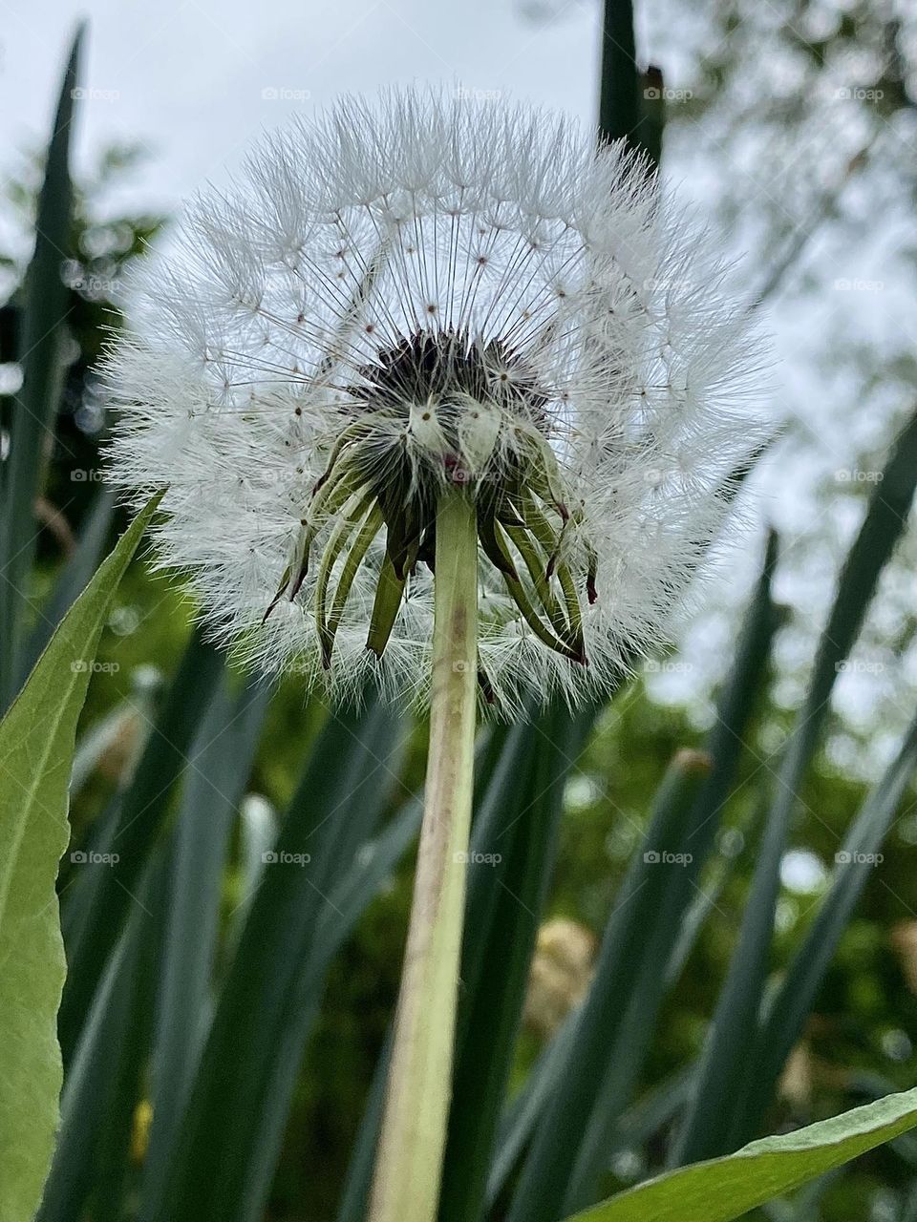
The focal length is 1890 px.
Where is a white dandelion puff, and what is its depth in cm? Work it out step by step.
Position in the image: (431, 389)
Edges: (108, 374), (758, 418)
Size in pixels = √((758 - 108)² + (418 - 374)²) = 651 px
Real size ≈ 4.7 cm
Depth = focal length × real size / size in pixels = 1890 × 4.7 / 651 = 13.6 cm
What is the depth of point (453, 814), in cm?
11.1
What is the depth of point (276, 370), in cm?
13.8
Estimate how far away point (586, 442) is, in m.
0.13
